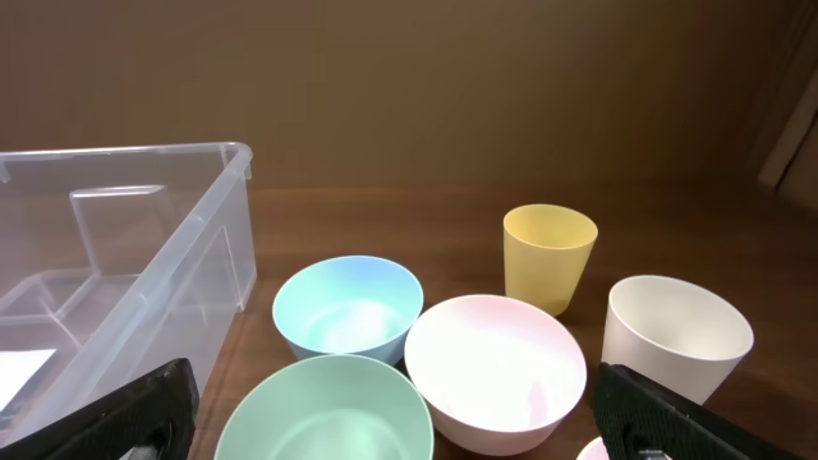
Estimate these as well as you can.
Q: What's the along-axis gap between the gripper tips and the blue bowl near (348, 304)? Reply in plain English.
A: The axial distance from the jaws to the blue bowl near (348, 304) is 25.3 cm.
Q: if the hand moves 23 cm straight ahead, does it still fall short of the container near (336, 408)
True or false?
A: False
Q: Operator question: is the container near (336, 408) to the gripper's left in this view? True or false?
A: True
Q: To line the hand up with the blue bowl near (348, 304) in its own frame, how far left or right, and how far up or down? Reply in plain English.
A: The sideways and vertical offset from the gripper's axis to the blue bowl near (348, 304) is 5.5 cm to the left and 15.6 cm down.
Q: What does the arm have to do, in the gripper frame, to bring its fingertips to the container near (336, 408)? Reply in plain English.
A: Using the gripper's own axes, the move from the fingertips to the container near (336, 408) is 4.8 cm to the left, 16.2 cm down and 13.7 cm forward.
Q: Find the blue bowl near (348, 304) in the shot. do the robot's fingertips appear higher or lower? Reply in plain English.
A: In the shot, the robot's fingertips appear lower than the blue bowl near (348, 304).
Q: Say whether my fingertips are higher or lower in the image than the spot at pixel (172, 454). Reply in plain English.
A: In the image, the fingertips appear higher than the spot at pixel (172, 454).
